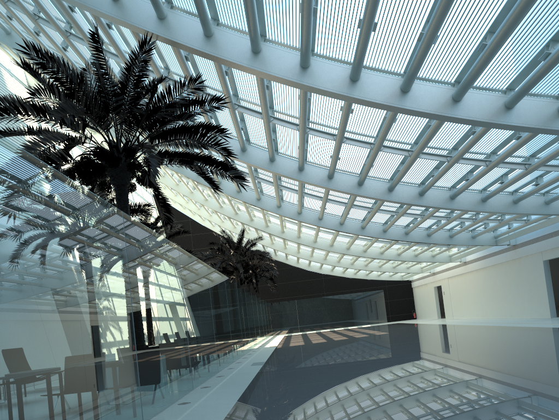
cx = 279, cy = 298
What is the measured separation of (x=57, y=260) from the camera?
415 cm

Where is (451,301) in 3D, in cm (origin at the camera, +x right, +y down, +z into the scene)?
(1086, 15, 3010)

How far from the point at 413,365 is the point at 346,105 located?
5.42 m

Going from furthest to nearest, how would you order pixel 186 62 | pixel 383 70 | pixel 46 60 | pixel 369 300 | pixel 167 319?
1. pixel 369 300
2. pixel 186 62
3. pixel 383 70
4. pixel 46 60
5. pixel 167 319

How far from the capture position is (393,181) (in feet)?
46.0

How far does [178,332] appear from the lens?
809 cm

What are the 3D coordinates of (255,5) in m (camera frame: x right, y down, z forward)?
(-0.38, -4.70, 7.64)

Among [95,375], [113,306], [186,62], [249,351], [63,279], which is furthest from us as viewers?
[249,351]

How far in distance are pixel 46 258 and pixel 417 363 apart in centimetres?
709

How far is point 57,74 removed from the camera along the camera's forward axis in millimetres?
8277

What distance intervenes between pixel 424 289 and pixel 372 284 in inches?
190

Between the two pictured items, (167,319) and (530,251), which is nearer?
(167,319)

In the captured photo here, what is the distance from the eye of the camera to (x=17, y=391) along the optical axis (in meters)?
3.35

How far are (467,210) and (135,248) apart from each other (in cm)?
1166

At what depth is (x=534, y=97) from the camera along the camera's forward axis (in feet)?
28.8

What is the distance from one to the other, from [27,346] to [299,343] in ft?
61.3

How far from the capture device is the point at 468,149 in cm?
1073

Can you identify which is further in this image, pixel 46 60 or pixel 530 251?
pixel 530 251

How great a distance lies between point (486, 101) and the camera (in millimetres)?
8703

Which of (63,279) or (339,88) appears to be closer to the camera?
(63,279)

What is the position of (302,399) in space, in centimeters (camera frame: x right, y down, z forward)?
(32, 139, 657)

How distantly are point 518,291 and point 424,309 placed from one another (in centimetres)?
1559

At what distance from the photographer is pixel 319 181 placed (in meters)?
14.9
